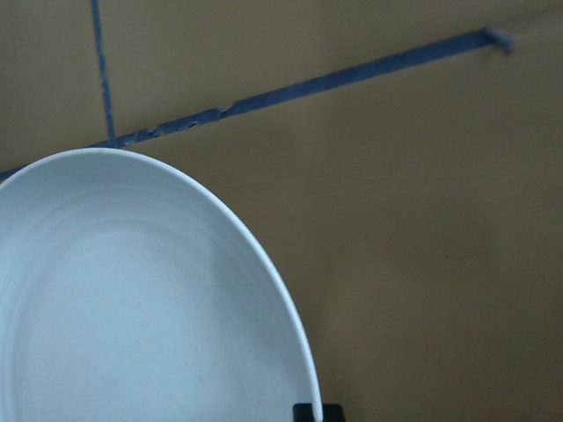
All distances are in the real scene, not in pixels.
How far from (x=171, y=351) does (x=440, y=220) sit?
0.158 metres

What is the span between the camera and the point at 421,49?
9.08 inches

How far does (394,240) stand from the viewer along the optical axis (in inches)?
9.58

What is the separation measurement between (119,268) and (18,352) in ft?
0.266

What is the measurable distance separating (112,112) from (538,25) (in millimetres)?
322

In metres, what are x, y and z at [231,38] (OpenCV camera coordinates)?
(-0.037, -0.124, 0.295)

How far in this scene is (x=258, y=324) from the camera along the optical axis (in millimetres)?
171

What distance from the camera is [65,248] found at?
8.15 inches

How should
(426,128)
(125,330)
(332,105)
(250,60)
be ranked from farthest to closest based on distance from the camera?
(250,60)
(332,105)
(426,128)
(125,330)

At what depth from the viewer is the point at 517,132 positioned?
0.209 m

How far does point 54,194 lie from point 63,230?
0.064 feet

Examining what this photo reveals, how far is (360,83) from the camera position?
24.9 centimetres

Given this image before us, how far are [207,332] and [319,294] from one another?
104 millimetres

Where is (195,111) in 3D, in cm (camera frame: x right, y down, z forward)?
(-6.7, -7.6, 31.4)

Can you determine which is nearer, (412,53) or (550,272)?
(550,272)

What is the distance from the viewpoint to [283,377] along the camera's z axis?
16.3 cm

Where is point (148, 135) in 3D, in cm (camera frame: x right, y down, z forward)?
(-11.3, -6.2, 34.1)

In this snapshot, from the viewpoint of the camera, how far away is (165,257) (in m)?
0.189

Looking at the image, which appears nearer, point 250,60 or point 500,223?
point 500,223

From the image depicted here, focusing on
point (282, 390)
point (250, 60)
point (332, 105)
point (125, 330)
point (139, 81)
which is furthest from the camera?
point (139, 81)

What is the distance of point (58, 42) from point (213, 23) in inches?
7.65

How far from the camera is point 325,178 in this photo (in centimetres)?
26.4

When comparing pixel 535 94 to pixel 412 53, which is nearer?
pixel 535 94
